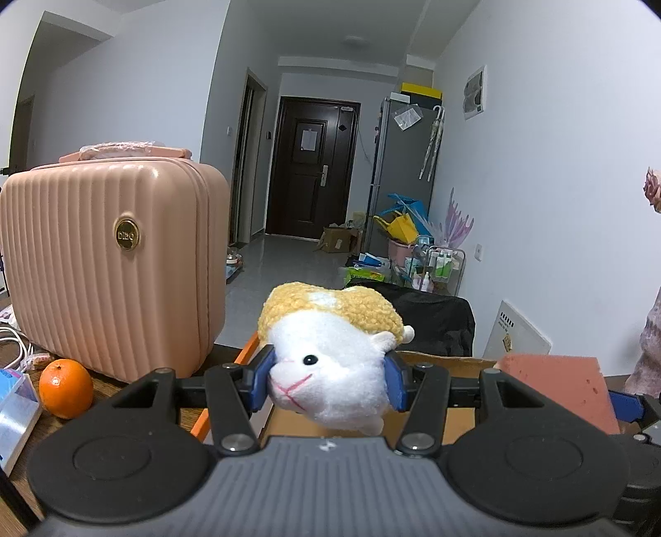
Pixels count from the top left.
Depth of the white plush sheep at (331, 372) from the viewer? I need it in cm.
12.3 cm
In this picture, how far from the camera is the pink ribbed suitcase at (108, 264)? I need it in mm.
223 mm
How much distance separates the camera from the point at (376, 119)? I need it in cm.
405.9 cm
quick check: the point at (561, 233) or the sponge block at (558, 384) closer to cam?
the sponge block at (558, 384)
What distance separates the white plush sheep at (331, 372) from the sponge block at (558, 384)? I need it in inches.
5.8 in
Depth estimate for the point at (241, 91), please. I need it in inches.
106.5 in
